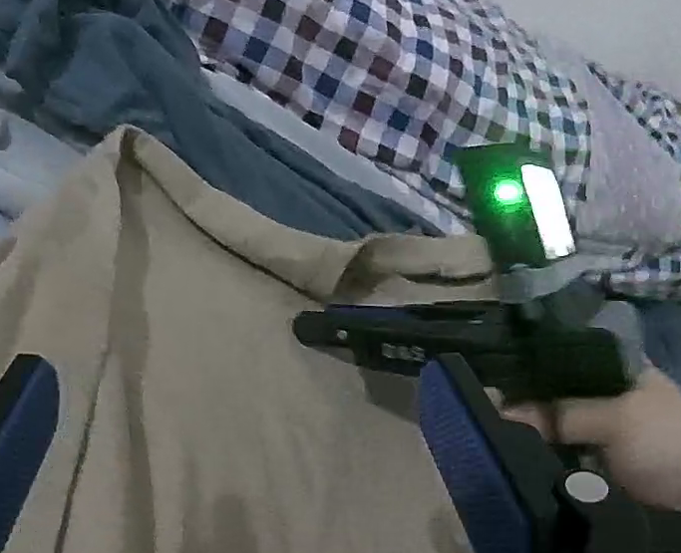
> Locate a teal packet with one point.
not in this picture
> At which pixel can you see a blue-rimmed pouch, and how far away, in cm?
blue-rimmed pouch not visible
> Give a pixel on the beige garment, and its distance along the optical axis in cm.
[205, 410], 25.9 cm
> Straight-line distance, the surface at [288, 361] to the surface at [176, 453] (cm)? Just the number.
9.9
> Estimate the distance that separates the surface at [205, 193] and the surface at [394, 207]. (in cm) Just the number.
19.1
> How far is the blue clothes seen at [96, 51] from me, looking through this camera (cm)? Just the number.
34.6
